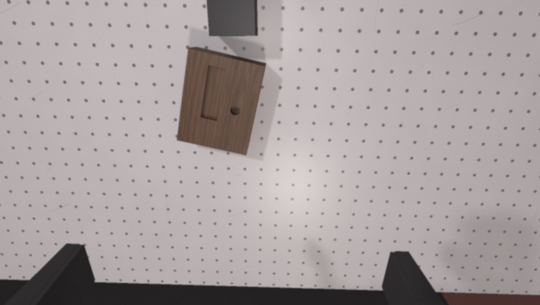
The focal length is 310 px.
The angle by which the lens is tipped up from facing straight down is 21 degrees.
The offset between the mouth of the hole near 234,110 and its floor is 0.3 inches.
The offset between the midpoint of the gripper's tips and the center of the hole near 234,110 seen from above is 1.0 inches.
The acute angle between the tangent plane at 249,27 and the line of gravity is 90 degrees.
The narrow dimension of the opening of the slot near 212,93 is 0.5 inches.
